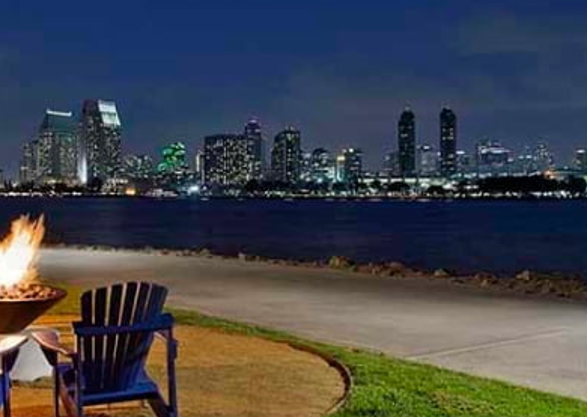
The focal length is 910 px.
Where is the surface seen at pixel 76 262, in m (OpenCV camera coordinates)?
(-4.39, 1.10, 18.19)

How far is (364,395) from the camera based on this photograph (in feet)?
21.6

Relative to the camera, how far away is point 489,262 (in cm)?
4496

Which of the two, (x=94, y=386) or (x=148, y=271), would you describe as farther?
(x=148, y=271)

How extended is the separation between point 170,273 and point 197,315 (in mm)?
5292

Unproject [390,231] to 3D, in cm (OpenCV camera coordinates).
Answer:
(767, 179, 7451)

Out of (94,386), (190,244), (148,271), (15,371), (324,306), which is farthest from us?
(190,244)

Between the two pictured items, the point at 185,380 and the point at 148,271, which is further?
the point at 148,271

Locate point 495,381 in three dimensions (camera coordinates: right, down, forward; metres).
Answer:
(1.57, 1.35, 7.45)

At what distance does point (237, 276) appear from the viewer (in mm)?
15594

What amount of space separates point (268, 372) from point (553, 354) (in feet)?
9.72

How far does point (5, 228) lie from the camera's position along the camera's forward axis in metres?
72.7

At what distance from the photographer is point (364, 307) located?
1185 centimetres

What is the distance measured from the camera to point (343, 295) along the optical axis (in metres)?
13.1

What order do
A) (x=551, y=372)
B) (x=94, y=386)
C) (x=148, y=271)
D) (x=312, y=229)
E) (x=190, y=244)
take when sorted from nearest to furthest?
(x=94, y=386) < (x=551, y=372) < (x=148, y=271) < (x=190, y=244) < (x=312, y=229)

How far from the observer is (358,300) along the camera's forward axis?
1257cm

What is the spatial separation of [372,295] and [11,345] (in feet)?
26.1

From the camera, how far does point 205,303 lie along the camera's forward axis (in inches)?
477

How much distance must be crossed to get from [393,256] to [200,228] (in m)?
32.8

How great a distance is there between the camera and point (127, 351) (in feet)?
18.0

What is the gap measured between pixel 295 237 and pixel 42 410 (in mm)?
59109

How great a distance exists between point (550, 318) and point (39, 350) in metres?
6.43

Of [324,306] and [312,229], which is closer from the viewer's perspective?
[324,306]
